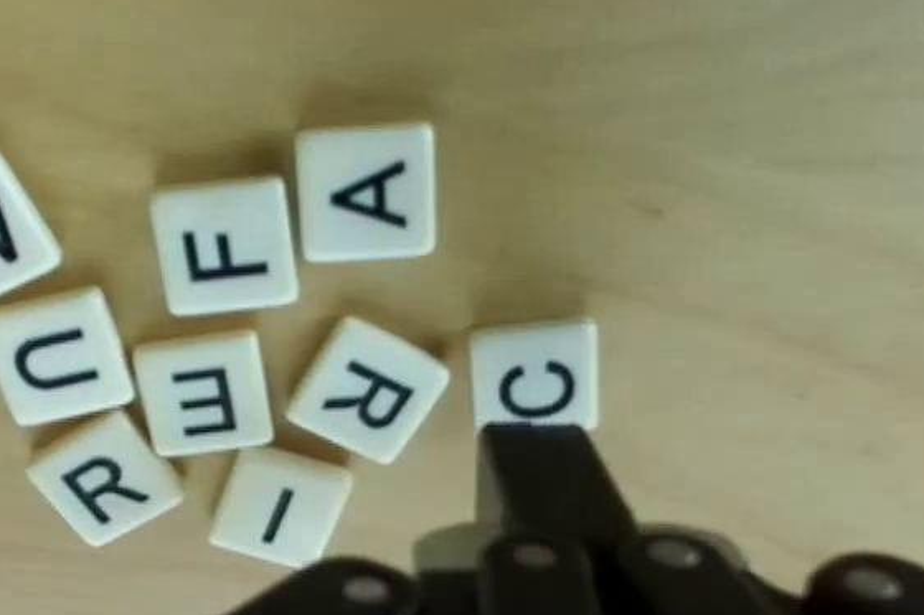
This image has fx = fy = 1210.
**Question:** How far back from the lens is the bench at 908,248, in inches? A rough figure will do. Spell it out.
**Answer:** Seven inches

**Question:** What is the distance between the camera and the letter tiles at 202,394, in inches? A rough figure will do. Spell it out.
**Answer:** Seven inches

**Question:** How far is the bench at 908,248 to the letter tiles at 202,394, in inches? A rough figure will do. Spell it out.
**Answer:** Four inches

